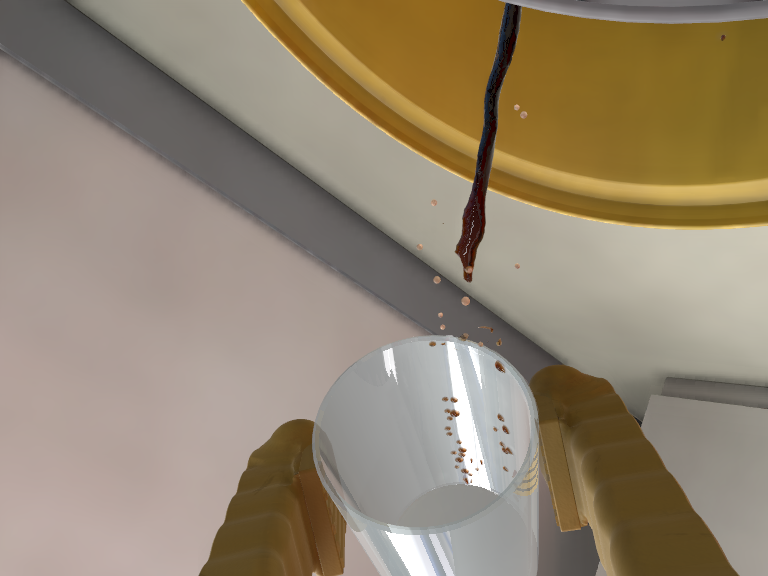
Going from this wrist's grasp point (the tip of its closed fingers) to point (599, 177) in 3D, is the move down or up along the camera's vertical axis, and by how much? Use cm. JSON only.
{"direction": "up", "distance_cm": 10.1}

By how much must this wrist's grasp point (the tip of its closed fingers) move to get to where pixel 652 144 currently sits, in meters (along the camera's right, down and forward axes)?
(0.092, -0.114, 0.052)

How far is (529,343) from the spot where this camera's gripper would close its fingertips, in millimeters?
1134

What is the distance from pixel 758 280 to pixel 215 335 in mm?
705

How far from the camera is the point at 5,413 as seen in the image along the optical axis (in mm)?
832

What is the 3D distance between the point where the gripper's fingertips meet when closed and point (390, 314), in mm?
931

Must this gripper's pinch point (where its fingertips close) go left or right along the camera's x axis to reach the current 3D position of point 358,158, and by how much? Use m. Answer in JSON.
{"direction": "left", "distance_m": 0.052}

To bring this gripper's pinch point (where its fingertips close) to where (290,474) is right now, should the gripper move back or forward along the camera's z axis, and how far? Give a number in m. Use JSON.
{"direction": "back", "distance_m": 0.026}

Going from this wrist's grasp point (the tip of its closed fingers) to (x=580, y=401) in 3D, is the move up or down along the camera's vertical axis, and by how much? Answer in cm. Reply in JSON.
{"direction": "up", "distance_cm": 2.2}

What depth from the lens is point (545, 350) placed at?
4.451 feet

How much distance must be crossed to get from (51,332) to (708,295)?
834 millimetres

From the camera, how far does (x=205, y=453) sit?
3.190 feet

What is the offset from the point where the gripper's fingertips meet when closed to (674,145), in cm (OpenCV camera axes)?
(9.9, -11.2, 4.7)

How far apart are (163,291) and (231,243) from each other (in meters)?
0.121

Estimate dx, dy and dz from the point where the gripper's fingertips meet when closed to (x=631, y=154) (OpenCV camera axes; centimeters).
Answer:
(8.4, -11.0, 5.5)

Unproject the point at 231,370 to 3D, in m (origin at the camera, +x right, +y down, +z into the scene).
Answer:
(-0.221, 0.120, 0.996)

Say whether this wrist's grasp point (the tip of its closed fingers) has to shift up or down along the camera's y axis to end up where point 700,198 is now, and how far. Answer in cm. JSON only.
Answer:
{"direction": "up", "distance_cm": 9.0}

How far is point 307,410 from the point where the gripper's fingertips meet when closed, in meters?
0.861

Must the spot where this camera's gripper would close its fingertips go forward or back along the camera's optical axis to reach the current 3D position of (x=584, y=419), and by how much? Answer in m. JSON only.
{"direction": "back", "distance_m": 0.036}

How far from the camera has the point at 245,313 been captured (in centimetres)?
101.0
